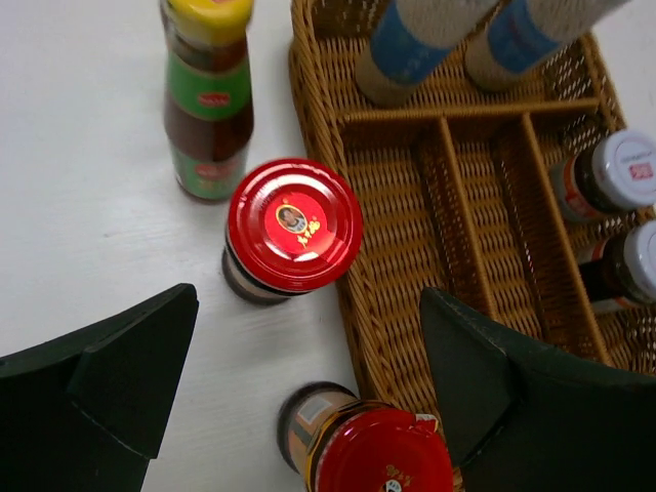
Input: The wicker tray near (x=445, y=171) — how far ahead of the fingertips along the approach axis?
Output: 17.3 centimetres
Input: distance left right from fingers to the red-lidded jar near (x=294, y=217)?
Output: left by 0.7 centimetres
Input: How far away is the white-lidded jar near (x=607, y=179) from the hand's fingertips?
Output: 27.4 centimetres
Input: If you want to line up with the wicker tray near (x=445, y=171), is it a left or a right move?
Output: right
Input: How far away from the fingertips is the yellow-capped bottle near (x=208, y=110)?
Output: 10.7 centimetres
Input: how far in front of the tool tip is the red-lidded jar near (x=294, y=217), along the approach
Output: 5.1 centimetres
